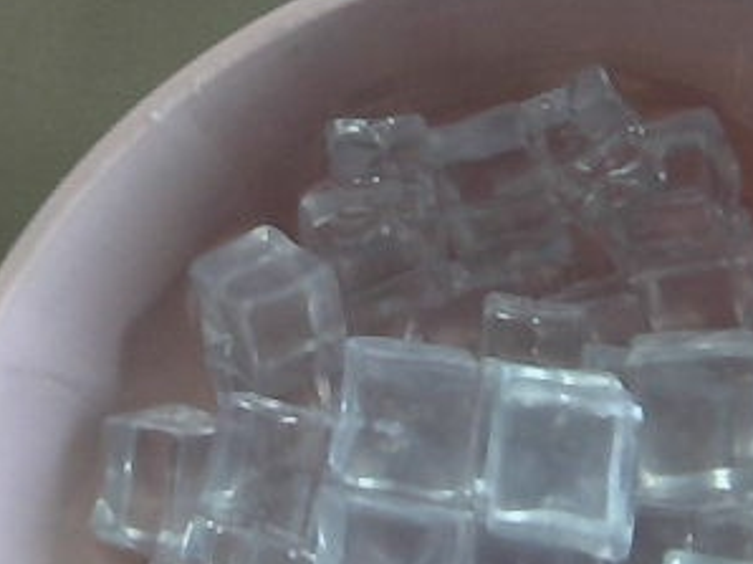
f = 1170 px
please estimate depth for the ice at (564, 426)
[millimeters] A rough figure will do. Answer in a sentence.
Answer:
It's 188 mm away.
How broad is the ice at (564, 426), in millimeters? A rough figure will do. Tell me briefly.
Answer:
Around 24 mm across.
